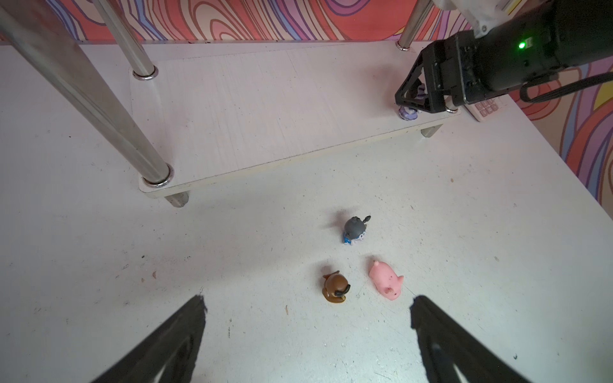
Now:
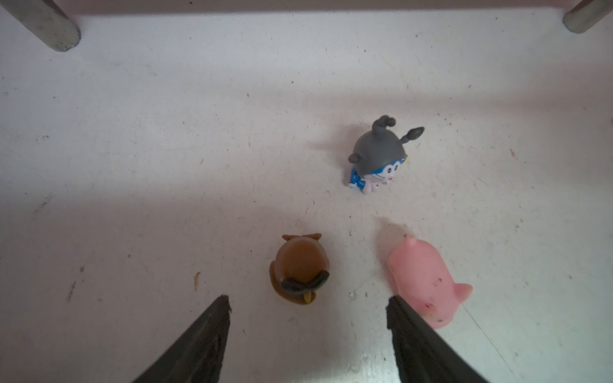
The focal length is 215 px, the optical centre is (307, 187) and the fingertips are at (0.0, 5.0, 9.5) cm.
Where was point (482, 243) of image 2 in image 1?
[407, 255]
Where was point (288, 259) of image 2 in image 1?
[333, 284]
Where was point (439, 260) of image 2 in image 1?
[389, 268]
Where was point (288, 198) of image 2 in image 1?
[317, 256]
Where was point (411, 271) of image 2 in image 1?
[379, 276]
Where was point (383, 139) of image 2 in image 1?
[356, 224]
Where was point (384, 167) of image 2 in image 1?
[359, 235]
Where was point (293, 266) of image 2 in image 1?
[336, 285]
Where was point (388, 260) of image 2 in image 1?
[369, 274]
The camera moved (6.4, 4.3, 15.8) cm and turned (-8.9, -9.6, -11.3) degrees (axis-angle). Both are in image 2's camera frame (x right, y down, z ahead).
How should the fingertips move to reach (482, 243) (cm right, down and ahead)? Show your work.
In image 1: (407, 255)
Lens distortion: small, but non-square pixels can throw off triangulation
Depth by eye ~ 15.0 cm
Right of the camera ~ 12.2 cm
Down from the camera ~ 3.7 cm
From the fingertips = (right, down, depth) - fingertips = (12.2, 3.7, 15.0) - (0.0, 5.0, 9.5) = (12.2, -1.3, 5.5) cm
Between the fingers? no
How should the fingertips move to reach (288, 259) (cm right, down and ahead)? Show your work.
In image 1: (333, 284)
Lens distortion: small
With the camera's turn undone = (333, 284) rotated by (8.9, 9.6, 11.3) degrees = (352, 255)
Disparity in x = 352 - 288 = 64 px
Pixels from centre = 352 - 307 = 45 px
Depth = (focal length * move right - pixels from centre * move ahead) / disparity = (215 * 6.4 - 45 * 15.8) / 64 = (1376 - 711) / 64 = 665 / 64 = 10.4 cm
Right of the camera ~ -0.9 cm
Down from the camera ~ 3.3 cm
From the fingertips = (right, down, depth) - fingertips = (-0.9, 3.3, 10.4) - (0.0, 5.0, 9.5) = (-0.9, -1.7, 0.9) cm
Between the fingers? no
